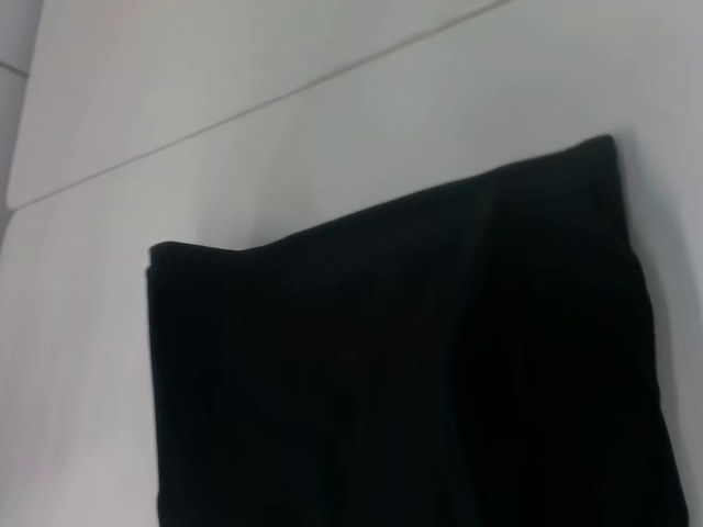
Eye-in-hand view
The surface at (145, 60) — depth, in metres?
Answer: 0.594 metres.
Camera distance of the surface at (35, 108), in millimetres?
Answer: Depth: 755 millimetres.
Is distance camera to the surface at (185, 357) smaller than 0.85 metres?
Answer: yes
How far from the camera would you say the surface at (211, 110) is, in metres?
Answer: About 0.501 metres from the camera.
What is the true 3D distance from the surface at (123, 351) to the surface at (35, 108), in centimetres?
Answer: 39.3 centimetres
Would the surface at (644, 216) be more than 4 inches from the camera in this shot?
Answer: yes
